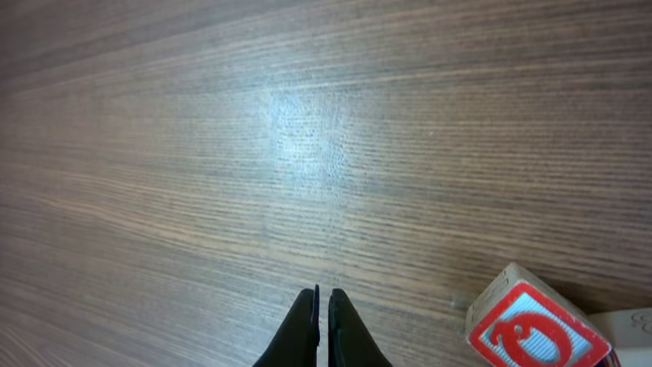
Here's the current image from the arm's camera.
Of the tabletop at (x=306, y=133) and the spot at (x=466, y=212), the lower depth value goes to the spot at (x=466, y=212).
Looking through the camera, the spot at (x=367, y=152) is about 0.161 m away.
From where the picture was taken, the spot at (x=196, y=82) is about 0.212 m away.
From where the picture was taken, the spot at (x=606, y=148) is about 0.121 m away.
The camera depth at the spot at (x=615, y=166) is 0.120 m.
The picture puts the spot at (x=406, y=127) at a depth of 0.153 m.
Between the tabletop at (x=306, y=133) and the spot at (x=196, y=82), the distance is 0.089 m.
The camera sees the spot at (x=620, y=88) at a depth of 0.120 m.
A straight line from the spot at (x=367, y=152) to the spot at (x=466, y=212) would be 0.052 m long.
